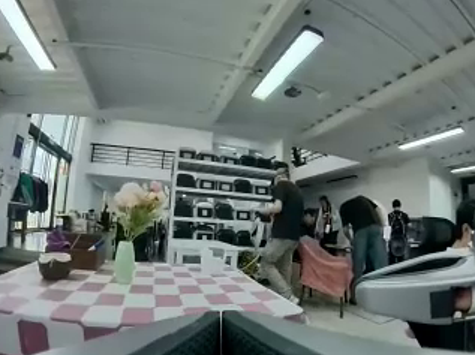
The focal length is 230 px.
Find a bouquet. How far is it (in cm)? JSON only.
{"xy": [140, 204], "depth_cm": 65.4}
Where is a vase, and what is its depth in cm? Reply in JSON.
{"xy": [123, 271], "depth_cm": 60.3}
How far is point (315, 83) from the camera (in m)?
2.709
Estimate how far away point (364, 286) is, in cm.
14.7
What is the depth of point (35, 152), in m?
4.331
